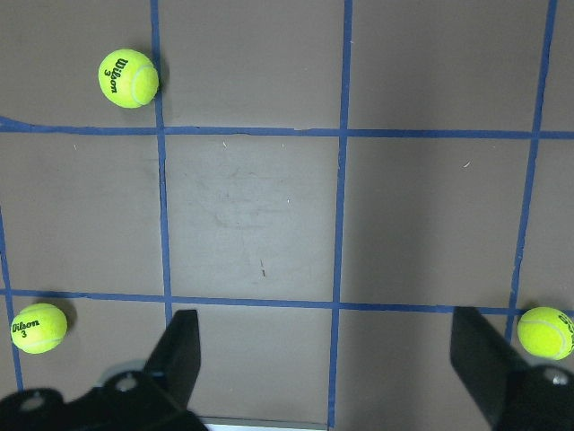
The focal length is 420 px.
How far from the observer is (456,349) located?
0.140 meters

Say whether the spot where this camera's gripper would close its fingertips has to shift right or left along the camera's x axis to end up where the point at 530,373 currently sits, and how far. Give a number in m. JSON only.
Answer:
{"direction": "right", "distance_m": 0.047}

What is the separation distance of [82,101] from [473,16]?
504 millimetres

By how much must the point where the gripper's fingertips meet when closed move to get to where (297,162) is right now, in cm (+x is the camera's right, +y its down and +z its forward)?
(-0.8, -10.6, 39.2)

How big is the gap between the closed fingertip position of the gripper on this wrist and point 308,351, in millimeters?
474

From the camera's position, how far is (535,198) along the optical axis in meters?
0.542

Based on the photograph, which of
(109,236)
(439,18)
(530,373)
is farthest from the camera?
(109,236)

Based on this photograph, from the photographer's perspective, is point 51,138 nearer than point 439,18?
No

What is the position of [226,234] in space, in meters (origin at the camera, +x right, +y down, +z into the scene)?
(-0.093, 0.028, 0.577)

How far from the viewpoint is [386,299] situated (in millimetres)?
582

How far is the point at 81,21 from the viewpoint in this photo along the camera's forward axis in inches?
20.84

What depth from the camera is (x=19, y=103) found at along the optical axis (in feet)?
1.822

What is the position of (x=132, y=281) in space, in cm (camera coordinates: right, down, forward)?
(-23.2, 9.6, 59.9)

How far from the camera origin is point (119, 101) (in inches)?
19.61

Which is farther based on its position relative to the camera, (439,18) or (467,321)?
(439,18)

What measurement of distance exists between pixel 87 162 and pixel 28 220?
12.6cm

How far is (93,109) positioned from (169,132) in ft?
0.341

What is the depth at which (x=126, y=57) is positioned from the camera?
0.487 m

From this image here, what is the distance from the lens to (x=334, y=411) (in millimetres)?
623

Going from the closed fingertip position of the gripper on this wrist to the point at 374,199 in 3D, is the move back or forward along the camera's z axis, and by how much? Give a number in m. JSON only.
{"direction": "forward", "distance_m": 0.396}

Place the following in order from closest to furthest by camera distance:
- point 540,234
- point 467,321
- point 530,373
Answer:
point 530,373 < point 467,321 < point 540,234

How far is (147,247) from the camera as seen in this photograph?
587 mm

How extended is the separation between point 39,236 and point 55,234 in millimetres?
23

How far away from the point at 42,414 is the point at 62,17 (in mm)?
581

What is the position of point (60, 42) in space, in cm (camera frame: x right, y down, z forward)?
(-30.0, -22.0, 53.6)

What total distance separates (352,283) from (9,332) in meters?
0.517

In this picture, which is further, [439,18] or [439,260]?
[439,260]
